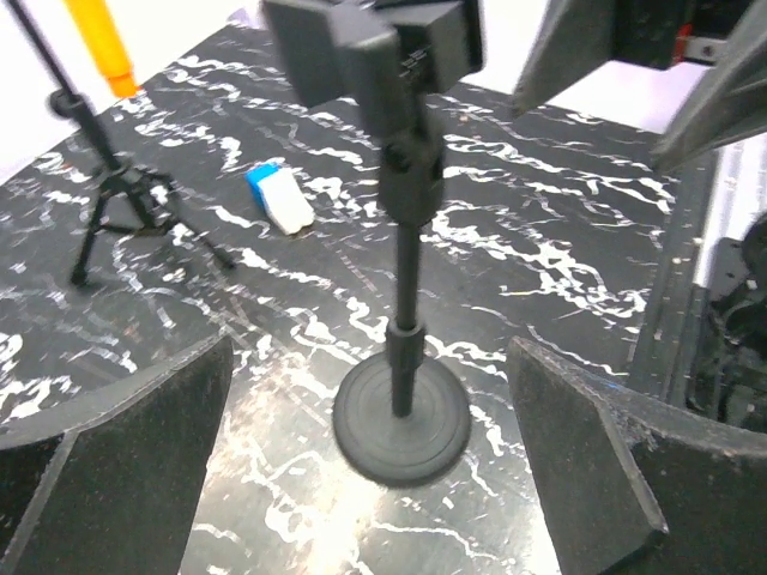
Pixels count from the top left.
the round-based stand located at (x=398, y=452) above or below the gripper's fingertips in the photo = below
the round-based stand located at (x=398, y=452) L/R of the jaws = right
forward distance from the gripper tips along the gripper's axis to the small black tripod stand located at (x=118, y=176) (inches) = 10.1
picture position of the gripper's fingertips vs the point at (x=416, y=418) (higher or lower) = higher
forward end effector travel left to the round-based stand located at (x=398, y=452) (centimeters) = 5.4
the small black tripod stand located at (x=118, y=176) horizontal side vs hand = left
